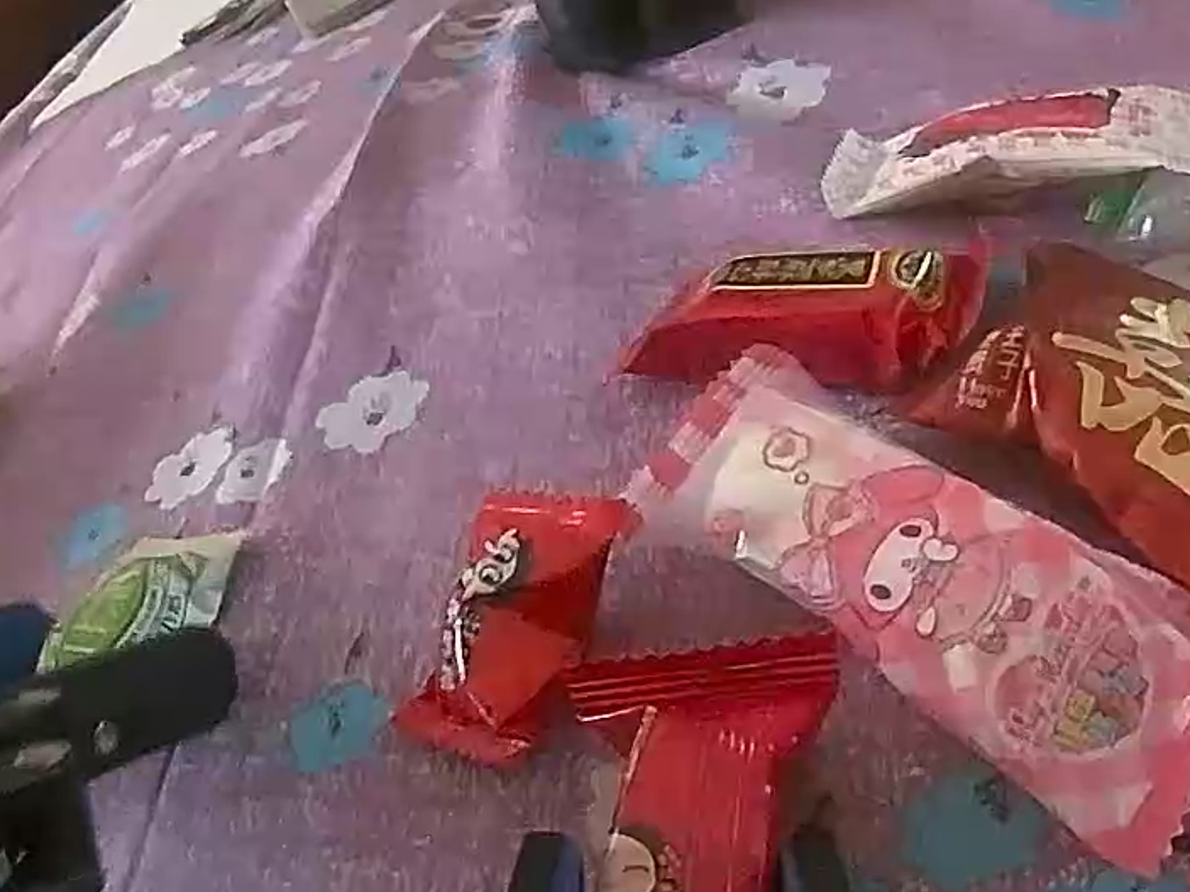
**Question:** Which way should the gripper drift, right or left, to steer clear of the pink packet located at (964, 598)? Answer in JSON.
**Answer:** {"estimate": "left"}

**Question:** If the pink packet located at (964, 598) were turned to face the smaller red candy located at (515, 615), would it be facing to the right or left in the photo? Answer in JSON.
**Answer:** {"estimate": "left"}

